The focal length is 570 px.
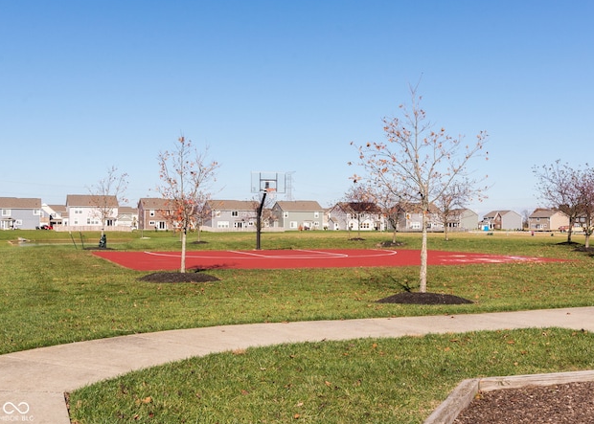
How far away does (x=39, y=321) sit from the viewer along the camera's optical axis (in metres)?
10.8

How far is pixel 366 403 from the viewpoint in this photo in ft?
19.9

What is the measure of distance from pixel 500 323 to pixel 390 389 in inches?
209

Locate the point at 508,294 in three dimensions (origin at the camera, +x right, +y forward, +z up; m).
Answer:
(6.01, 16.25, -2.34)

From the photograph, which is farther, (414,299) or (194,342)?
(414,299)

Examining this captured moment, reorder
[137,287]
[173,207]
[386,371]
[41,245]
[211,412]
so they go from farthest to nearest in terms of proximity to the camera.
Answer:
[41,245], [173,207], [137,287], [386,371], [211,412]

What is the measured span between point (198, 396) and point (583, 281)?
56.7 feet

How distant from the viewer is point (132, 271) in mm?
23044

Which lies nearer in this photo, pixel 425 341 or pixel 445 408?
pixel 445 408

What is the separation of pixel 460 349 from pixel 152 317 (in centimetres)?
606

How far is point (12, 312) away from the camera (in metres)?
11.9

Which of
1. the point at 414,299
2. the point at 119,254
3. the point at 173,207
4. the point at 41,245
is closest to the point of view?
the point at 414,299

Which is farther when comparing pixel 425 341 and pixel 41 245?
pixel 41 245

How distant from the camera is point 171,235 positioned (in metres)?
75.4

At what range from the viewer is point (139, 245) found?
47425 millimetres

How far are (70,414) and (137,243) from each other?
4579 centimetres

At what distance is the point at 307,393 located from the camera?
20.8ft

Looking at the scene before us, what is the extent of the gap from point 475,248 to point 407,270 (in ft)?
68.4

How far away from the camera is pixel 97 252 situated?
37487 mm

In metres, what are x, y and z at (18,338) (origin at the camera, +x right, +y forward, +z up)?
(-4.42, 9.07, -2.01)

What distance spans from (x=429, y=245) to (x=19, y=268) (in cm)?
3277

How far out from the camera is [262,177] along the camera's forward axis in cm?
5486

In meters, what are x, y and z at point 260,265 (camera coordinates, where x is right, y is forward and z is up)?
(-1.77, 27.47, -2.58)
